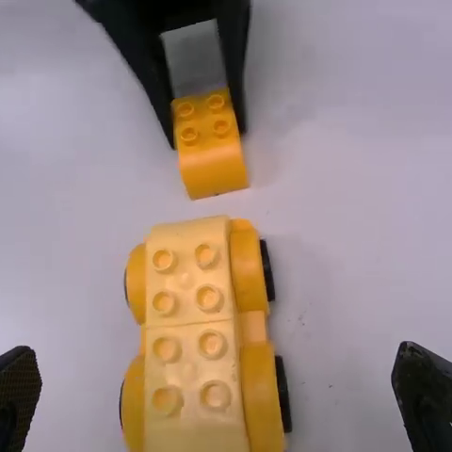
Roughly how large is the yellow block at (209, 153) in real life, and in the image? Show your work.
Actual size ≈ 5.3 cm
Edge pixels: (198, 96), (218, 194)
Size in the image = √((218 − 198)² + (194 − 96)²) = 100 px
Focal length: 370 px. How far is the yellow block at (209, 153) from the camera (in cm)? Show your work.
Distance = focal length × actual size ÷ size in the image = 370 × 5.3 ÷ 100 = 19.6 cm
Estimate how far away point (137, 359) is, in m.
0.138
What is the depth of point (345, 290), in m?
0.160
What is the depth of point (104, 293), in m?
0.184
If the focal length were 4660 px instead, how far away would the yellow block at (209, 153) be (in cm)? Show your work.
Distance = focal length × actual size ÷ size in the image = 4660 × 5.3 ÷ 100 = 247.0 cm
